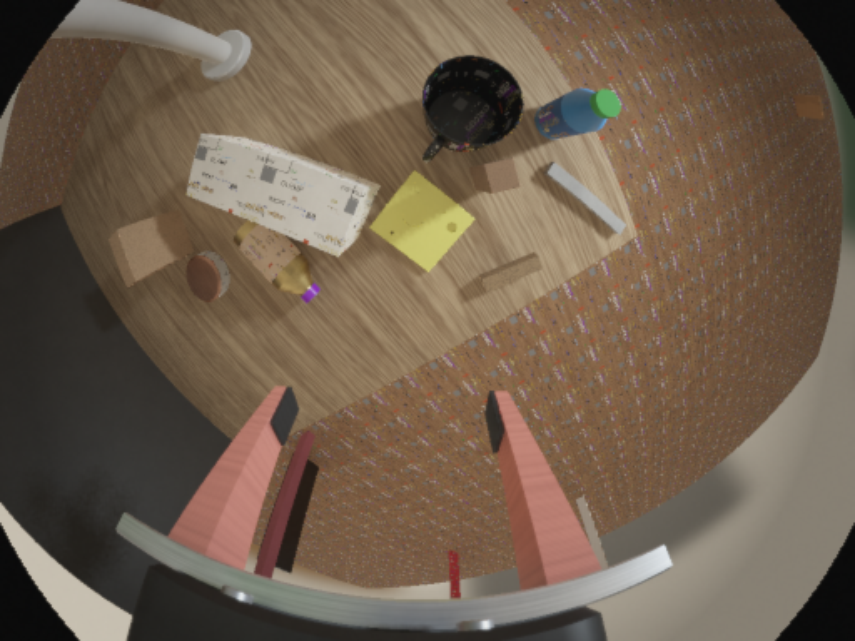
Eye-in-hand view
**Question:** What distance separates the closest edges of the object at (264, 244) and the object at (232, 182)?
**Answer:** 1.0cm

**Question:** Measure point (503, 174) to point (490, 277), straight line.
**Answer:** 16.8cm

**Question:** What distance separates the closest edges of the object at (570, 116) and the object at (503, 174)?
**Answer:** 8.5cm

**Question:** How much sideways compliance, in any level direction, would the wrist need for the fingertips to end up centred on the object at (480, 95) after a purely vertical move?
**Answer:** 15.5cm

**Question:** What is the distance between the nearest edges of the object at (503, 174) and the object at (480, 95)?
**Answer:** 1.8cm

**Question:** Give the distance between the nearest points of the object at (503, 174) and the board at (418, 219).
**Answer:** 3.2cm

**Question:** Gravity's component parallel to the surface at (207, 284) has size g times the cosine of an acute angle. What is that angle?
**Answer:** 90°

